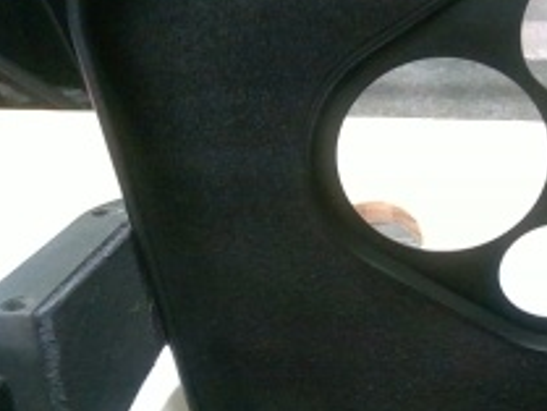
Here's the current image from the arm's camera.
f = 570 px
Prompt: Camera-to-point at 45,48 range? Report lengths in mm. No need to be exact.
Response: 1397

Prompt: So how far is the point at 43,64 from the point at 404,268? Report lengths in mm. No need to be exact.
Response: 1498

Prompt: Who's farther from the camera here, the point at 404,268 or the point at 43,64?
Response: point at 43,64

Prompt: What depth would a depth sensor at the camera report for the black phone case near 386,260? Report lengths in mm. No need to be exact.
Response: 74

